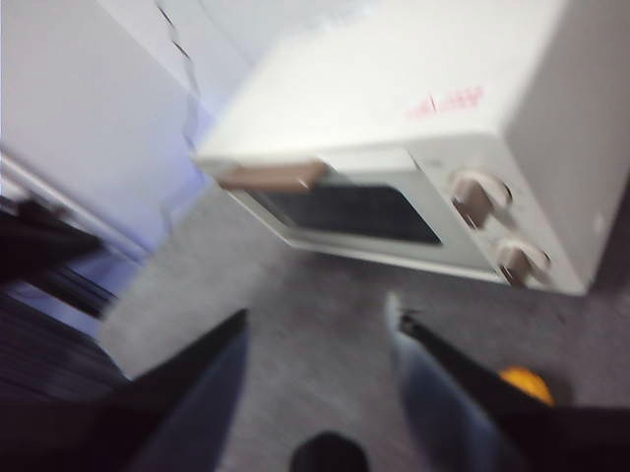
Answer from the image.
Between the spot at 492,421 and the spot at 329,250, the object deeper in the scene is the spot at 329,250.
A straight line from the spot at 360,328 to the spot at 598,110 would be 28.6 centimetres long.
The spot at 455,159 sits 25.6 centimetres from the camera.
Measured from the camera, the spot at 350,170 is 32.4 centimetres away.
